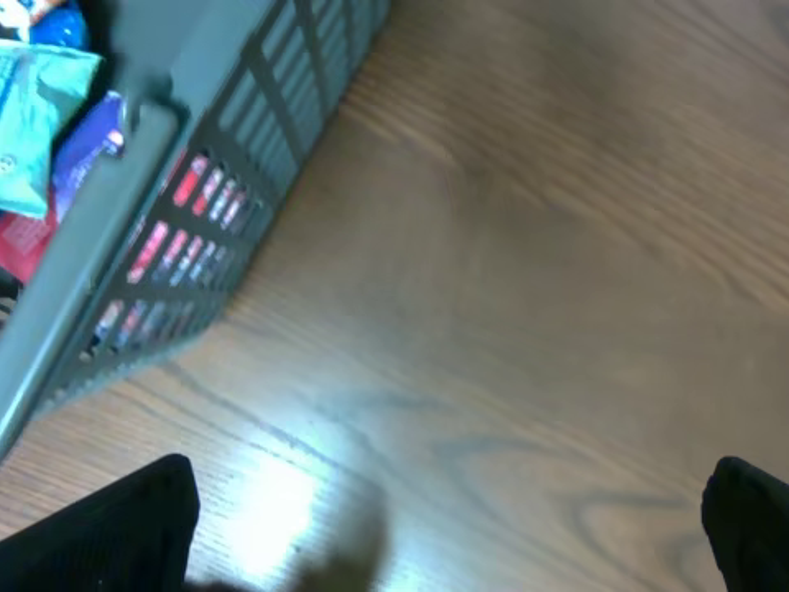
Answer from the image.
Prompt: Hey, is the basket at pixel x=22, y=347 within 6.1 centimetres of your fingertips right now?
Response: No

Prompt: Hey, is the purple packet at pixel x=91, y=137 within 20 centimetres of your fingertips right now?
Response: No

